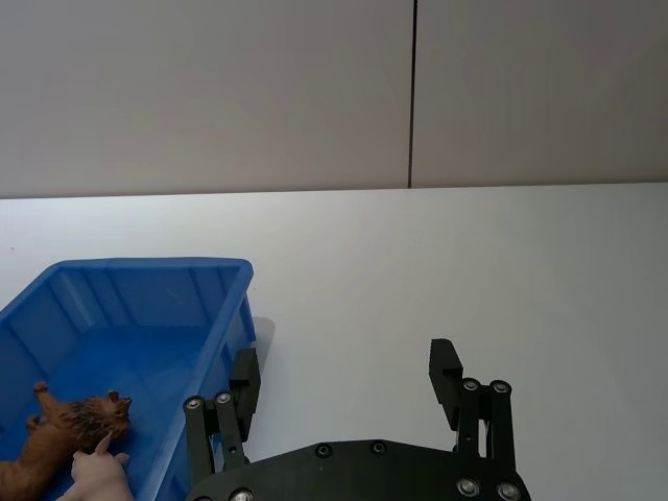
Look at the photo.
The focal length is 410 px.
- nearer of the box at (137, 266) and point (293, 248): box at (137, 266)
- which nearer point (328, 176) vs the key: No key in view.
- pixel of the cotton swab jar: Cotton swab jar not found.
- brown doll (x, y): (63, 439)
